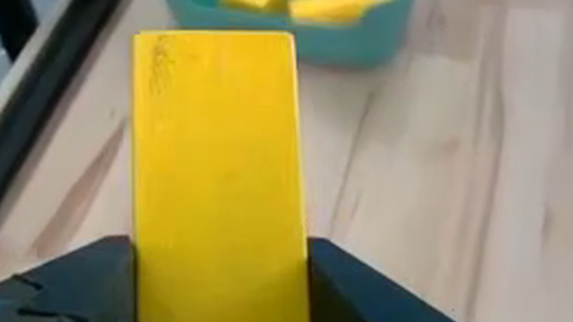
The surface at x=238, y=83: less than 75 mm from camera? no
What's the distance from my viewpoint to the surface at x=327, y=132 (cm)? 40 cm
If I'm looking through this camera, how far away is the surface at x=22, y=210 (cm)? 37 cm
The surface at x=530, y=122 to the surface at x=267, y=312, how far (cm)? 34 cm
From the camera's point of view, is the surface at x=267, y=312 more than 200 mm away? no
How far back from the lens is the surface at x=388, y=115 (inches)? 16 in
